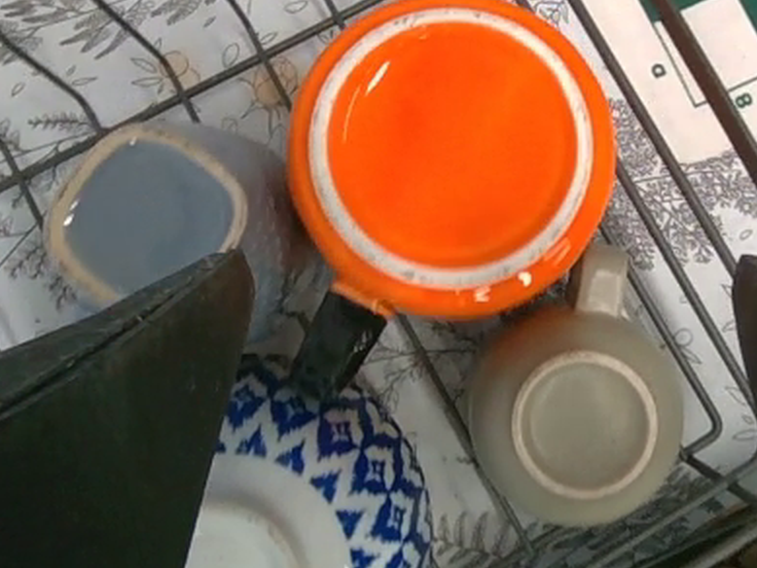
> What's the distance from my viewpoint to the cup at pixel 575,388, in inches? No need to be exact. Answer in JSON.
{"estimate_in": 9}
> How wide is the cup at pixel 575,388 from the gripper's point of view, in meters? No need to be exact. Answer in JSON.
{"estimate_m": 0.06}
